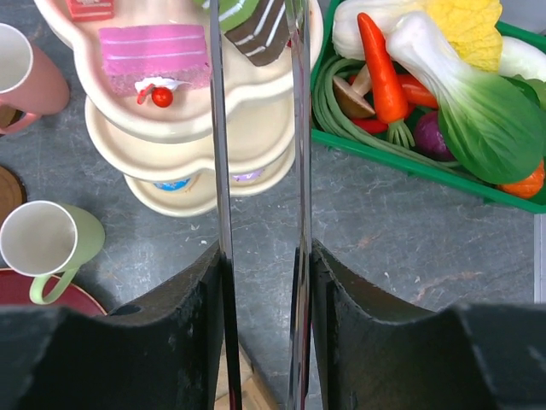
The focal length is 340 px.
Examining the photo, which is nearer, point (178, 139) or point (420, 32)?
point (178, 139)

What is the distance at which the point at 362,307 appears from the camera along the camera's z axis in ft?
0.244

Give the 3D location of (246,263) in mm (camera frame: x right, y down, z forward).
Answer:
(-35, 81, 473)

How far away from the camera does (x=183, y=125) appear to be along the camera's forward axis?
0.730 feet

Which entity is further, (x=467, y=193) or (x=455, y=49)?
(x=467, y=193)

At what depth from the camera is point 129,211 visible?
1.532ft

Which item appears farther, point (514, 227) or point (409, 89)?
point (514, 227)

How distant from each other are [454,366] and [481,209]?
0.558 metres

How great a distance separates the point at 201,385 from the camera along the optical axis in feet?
0.277

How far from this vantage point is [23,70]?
0.410m

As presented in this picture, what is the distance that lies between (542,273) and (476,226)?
0.125m

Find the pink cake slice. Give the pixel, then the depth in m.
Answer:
(154, 53), 0.207 m

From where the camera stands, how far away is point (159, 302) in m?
0.081

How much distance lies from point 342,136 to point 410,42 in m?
0.133

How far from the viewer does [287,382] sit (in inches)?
18.21

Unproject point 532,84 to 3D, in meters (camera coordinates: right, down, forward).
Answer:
(0.328, -0.152, 0.416)

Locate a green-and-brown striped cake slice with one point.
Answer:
[260,26]

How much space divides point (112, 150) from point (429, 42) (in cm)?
35.3

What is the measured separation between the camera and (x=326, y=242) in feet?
1.590
